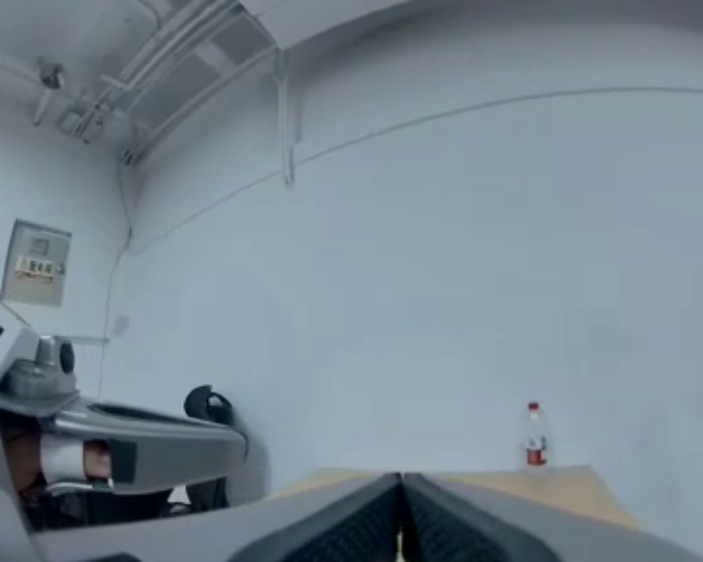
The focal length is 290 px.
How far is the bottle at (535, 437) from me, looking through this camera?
0.690 m
